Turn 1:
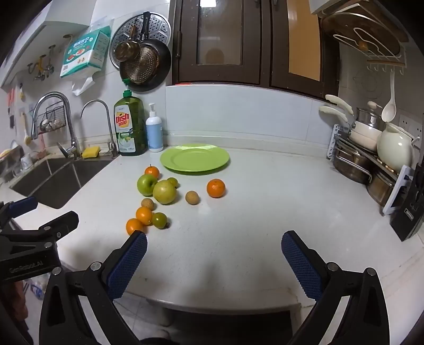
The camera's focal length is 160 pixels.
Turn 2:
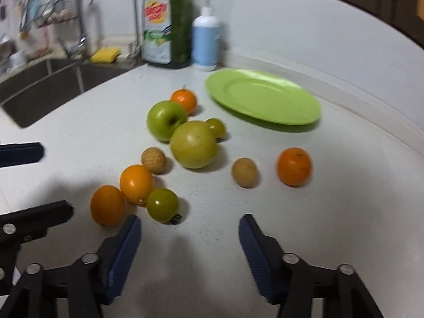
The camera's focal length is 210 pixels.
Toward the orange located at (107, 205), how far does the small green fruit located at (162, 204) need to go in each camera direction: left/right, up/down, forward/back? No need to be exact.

2 inches to the left, 0 inches down and 0 inches back.

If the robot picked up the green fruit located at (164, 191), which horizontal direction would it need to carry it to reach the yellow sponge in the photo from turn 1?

Left.

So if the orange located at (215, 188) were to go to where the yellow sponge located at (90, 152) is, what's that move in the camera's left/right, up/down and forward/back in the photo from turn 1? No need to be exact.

23 inches to the left, 6 inches up and 10 inches forward.

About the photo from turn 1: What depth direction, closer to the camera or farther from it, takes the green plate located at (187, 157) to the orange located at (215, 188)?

Closer.

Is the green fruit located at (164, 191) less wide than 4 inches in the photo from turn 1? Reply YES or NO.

YES.

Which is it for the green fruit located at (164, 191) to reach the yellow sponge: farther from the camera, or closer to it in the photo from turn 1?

Farther.

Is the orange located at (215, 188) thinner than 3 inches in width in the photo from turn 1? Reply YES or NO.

YES.

